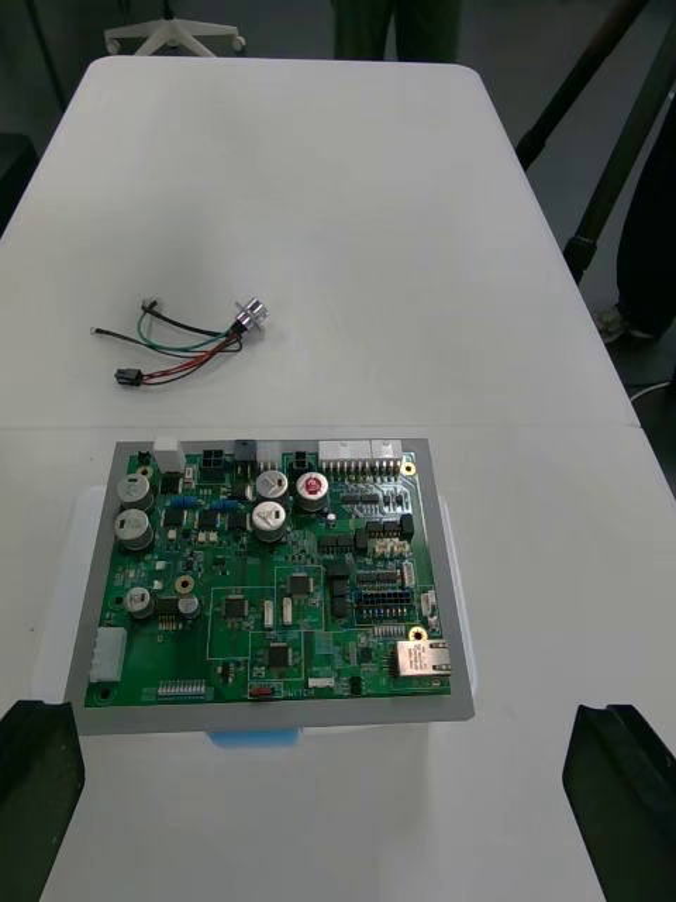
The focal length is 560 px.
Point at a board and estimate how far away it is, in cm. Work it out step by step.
Pixel: (355, 594)
Edge pixels: (107, 577), (432, 565)
Span in the image = sqrt((432 - 107)^2 + (577 - 565)^2) = 325 px
Physical span ≈ 17.0 cm
Distance = focal length * physical span / span in the image = 560 * 17.0 / 325 = 29.3 cm
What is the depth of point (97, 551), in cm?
29.4
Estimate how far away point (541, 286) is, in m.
0.667
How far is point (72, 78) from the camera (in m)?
2.604
